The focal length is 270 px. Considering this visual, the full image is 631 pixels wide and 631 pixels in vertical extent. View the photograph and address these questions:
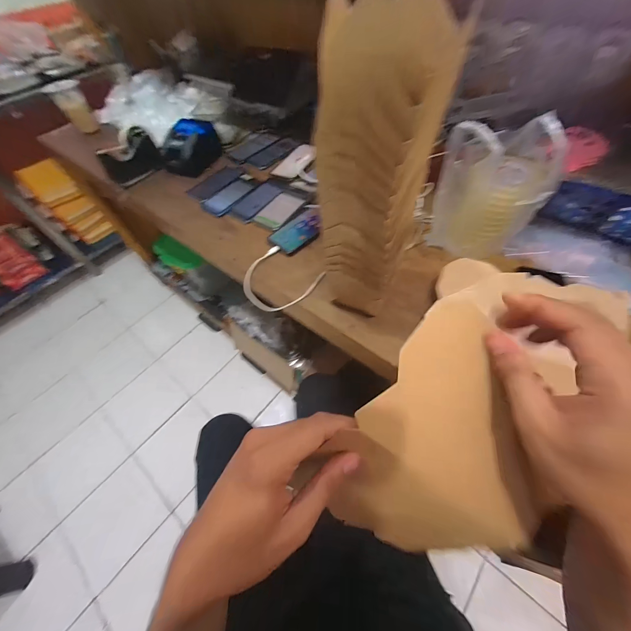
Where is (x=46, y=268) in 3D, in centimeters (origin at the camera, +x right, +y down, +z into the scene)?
(-160.6, -28.0, 160.5)

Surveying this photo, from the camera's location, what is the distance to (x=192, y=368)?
1.308 meters

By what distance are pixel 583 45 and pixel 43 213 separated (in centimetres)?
222.7

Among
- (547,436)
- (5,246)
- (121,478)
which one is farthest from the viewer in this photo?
(5,246)

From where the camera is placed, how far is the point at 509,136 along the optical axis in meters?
0.406

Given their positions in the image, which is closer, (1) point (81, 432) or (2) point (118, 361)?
(1) point (81, 432)

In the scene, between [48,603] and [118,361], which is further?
[118,361]

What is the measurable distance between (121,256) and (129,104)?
1022 millimetres

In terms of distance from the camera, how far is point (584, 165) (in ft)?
1.580

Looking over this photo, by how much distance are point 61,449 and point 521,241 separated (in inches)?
66.33

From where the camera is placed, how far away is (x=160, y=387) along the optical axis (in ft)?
4.054

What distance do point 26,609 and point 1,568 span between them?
162 mm

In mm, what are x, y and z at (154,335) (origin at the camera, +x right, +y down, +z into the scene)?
(-922, 113, 1541)

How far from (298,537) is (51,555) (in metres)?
1.404

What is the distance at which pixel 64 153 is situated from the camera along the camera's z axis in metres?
1.013

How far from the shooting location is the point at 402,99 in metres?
0.206

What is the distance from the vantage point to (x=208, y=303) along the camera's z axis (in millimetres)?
1335

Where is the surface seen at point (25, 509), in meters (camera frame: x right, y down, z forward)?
(-1.079, 0.723, 1.000)

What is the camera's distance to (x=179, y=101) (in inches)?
35.60

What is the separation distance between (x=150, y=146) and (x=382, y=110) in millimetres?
854

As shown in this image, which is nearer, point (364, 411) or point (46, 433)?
point (364, 411)

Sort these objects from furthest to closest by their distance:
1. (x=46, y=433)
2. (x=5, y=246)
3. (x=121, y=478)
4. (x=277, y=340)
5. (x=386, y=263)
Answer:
(x=5, y=246) → (x=46, y=433) → (x=121, y=478) → (x=277, y=340) → (x=386, y=263)

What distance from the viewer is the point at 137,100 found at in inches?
41.01
